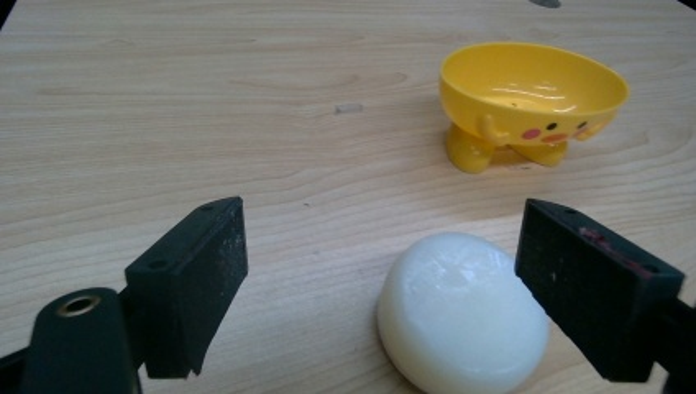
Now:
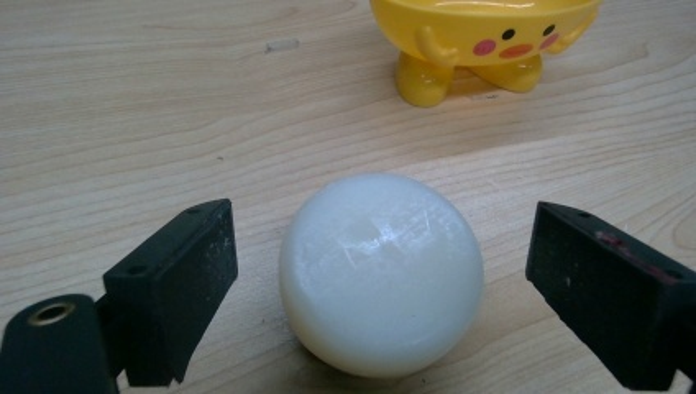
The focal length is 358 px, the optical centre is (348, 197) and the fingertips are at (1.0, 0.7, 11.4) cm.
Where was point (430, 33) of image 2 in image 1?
[490, 120]
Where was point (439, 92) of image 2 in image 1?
[485, 162]
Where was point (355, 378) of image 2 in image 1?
out of view
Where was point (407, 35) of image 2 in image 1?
[469, 118]
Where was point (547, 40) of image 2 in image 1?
[579, 131]
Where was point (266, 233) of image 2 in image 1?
[352, 274]
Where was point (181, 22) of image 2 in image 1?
[261, 80]
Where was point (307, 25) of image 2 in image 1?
[368, 92]
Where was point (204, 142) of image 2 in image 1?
[291, 189]
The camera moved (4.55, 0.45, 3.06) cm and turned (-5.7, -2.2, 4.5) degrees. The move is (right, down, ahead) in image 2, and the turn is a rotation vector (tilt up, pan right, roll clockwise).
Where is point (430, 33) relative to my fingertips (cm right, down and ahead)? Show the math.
Same point in image 1: (490, 120)
Lens distortion: small
Corrected for the turn = (490, 120) rotated by (5.7, 2.2, -4.5) degrees = (502, 68)
Shift in x = 502 − 430 = 72 px
Pixels from centre = 502 − 348 = 154 px
Depth = (focal length × move right − pixels from centre × move ahead) / shift = (358 × 4.55 − 154 × 3.06) / 72 = (1628.9 − 471.24) / 72 = 1157.66 / 72 = 16.1 cm
Right of the camera = (x − centre x) × depth / focal length = (430 − 348) × 16.1 / 358 = 3.7 cm
Down from the camera = (y − centre y) × depth / focal length = (33 − 197) × 16.1 / 358 = -7.4 cm
From the fingertips = (right, down, depth) − fingertips = (3.7, -7.4, 16.1) − (1.0, 0.7, 11.4) = (2.7, -8.1, 4.7) cm
Would the fingertips close on that exact spot? no
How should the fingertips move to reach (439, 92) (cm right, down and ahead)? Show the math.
Same point in image 1: (485, 162)
Lens distortion: small
Corrected for the turn = (485, 162) rotated by (5.7, 2.2, -4.5) degrees = (499, 113)
Shift in x = 499 − 439 = 60 px
Pixels from centre = 499 − 348 = 151 px
Depth = (focal length × move right − pixels from centre × move ahead) / shift = (358 × 4.55 − 151 × 3.06) / 60 = (1628.9 − 462.06) / 60 = 1166.84 / 60 = 19.4 cm
Right of the camera = (x − centre x) × depth / focal length = (439 − 348) × 19.4 / 358 = 4.9 cm
Down from the camera = (y − centre y) × depth / focal length = (92 − 197) × 19.4 / 358 = -5.7 cm
From the fingertips = (right, down, depth) − fingertips = (4.9, -5.7, 19.4) − (1.0, 0.7, 11.4) = (3.9, -6.4, 8.0) cm
Would the fingertips close on that exact spot? no
